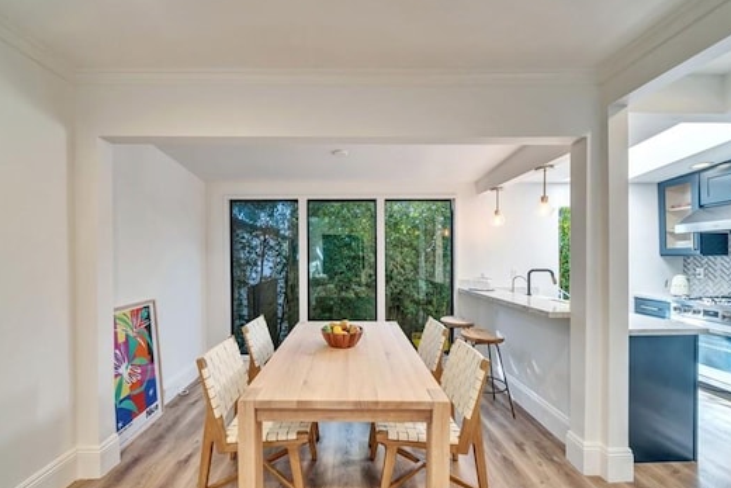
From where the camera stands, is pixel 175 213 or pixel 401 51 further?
pixel 175 213

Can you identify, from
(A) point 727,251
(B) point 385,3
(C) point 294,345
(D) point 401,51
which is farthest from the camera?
(A) point 727,251

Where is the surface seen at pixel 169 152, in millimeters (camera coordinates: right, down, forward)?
(-1872, -864, 3465)

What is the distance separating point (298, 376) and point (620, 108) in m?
2.43

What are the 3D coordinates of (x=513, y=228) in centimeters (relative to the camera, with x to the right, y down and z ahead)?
(191, -19, 495)

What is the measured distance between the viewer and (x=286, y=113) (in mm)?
2300

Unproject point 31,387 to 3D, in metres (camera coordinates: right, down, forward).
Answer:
(-1.74, 0.75, 1.81)

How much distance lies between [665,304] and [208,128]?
5.02 metres

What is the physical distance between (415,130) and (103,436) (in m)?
2.72

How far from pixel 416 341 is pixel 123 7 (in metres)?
4.30

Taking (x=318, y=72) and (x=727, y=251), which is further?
(x=727, y=251)

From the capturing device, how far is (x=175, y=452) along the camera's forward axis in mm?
2432

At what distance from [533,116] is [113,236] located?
2845 millimetres

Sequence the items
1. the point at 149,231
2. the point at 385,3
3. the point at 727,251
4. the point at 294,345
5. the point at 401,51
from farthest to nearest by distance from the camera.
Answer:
the point at 727,251 → the point at 149,231 → the point at 294,345 → the point at 401,51 → the point at 385,3

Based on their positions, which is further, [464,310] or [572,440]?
[464,310]

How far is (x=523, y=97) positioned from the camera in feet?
7.93

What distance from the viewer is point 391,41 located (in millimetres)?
1979

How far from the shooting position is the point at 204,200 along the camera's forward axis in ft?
15.1

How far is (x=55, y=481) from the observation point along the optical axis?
1.93 metres

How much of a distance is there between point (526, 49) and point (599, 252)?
4.16ft

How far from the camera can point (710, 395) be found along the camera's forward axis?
3.68 metres

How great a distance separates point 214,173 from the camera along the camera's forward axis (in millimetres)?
4233

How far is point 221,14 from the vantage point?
5.66ft
